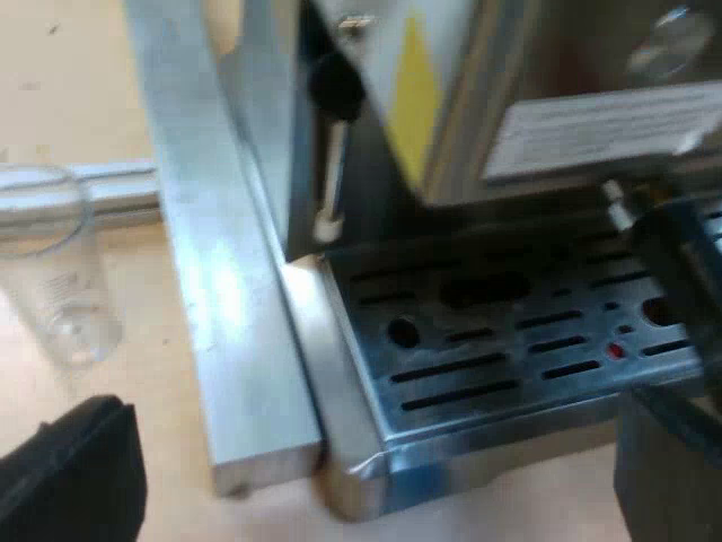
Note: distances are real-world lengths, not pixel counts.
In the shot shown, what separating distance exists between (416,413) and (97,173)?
9.55 inches

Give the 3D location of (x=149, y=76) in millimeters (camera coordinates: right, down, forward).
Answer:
(-140, -135, 439)

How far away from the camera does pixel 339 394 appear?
335mm

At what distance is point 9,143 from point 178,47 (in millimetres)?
128

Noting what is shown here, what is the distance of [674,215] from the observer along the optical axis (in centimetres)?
22.8

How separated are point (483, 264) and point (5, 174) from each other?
243mm

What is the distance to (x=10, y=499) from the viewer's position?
0.082 metres

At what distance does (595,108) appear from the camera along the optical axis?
0.166 meters

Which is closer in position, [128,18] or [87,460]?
[87,460]

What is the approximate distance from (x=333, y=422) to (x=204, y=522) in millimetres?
85

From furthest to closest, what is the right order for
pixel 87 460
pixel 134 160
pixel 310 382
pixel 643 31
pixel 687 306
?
1. pixel 134 160
2. pixel 310 382
3. pixel 687 306
4. pixel 643 31
5. pixel 87 460

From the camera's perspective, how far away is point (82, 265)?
31.2cm

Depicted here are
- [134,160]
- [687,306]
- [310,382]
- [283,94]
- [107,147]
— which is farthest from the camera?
[107,147]

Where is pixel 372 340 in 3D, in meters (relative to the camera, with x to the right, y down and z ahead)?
(0.001, 0.027, 0.350)

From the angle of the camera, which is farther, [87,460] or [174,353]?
[174,353]

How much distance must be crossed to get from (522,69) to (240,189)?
0.273m

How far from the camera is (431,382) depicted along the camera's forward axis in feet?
1.121

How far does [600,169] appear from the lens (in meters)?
0.188

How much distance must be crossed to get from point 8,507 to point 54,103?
0.464m

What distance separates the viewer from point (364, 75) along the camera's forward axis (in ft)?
0.671

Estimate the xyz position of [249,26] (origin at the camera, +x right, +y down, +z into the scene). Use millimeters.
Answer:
(-62, -134, 353)

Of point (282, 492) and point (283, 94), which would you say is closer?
point (283, 94)

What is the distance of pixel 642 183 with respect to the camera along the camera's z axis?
235 mm
